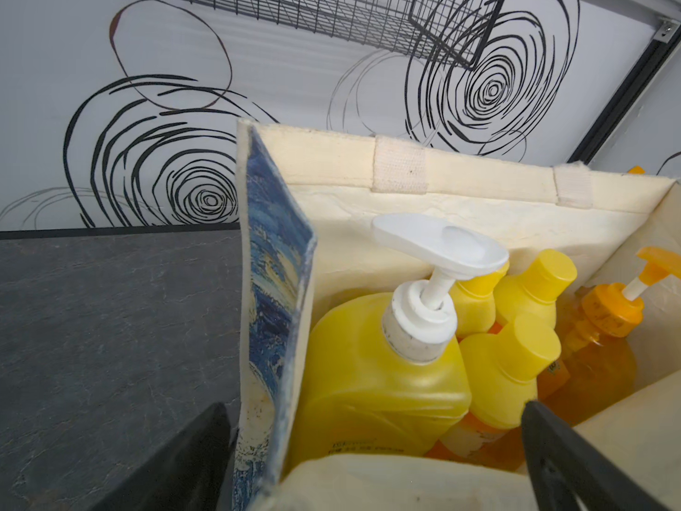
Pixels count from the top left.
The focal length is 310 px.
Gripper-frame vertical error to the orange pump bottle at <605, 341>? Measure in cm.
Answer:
9.1 down
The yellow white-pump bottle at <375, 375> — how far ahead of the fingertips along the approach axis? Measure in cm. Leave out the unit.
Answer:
4.8
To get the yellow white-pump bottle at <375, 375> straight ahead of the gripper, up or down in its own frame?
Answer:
down
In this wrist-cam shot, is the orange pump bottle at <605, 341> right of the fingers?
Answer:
Yes.
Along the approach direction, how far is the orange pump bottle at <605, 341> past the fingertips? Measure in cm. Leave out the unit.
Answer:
12.1
